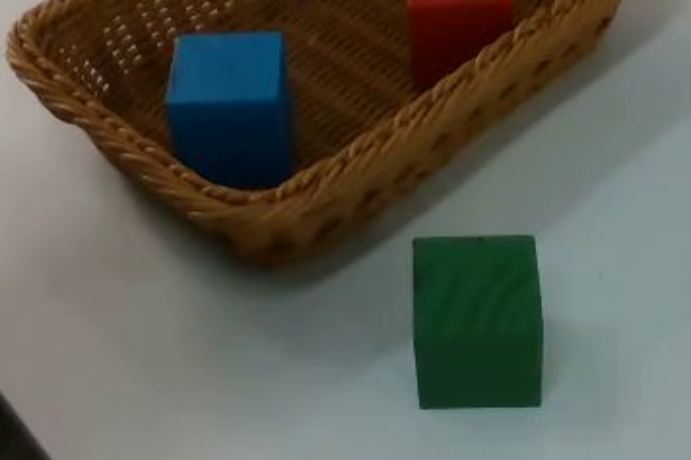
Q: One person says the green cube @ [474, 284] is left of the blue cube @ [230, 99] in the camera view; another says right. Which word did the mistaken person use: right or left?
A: left
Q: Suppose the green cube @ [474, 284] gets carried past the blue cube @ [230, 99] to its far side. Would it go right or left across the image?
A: left
